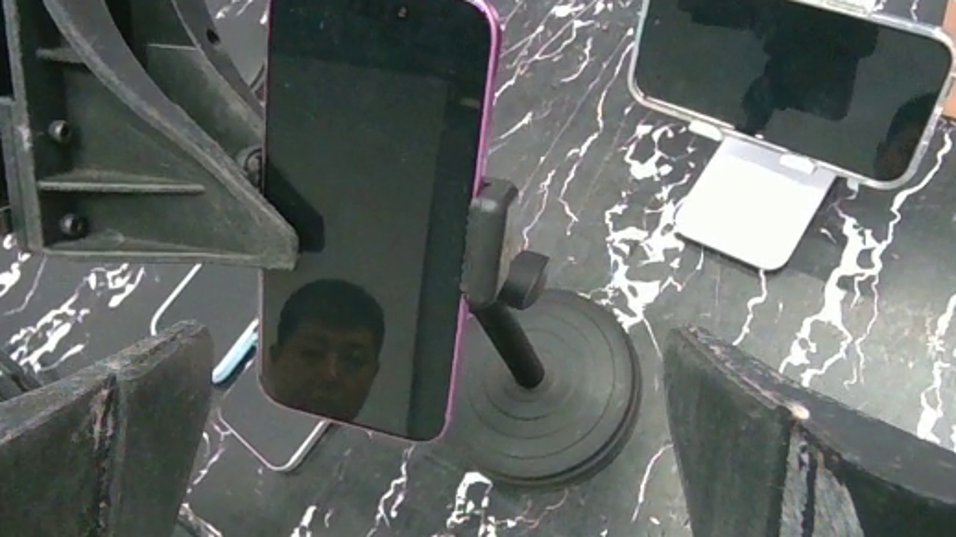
**Question:** If the camera had to face the white stand at <759, 192> squarely, which way would it rotate, right or left?
**Answer:** Right.

**Question:** Scanning this image right to left, as in Arabic, would you reach the white stand at <759, 192> before or after the centre?
**Answer:** Before.

